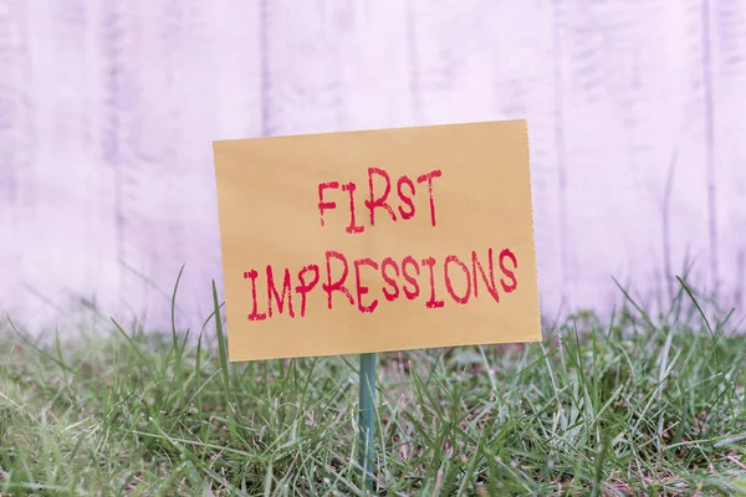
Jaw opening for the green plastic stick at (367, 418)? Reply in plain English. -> My estimate is 0.7 centimetres.
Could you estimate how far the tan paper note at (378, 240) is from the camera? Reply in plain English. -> The tan paper note at (378, 240) sits about 43.9 centimetres away.
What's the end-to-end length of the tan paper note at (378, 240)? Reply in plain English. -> 14.7 centimetres, roughly.
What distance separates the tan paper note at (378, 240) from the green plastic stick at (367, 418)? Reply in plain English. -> My estimate is 8.7 centimetres.
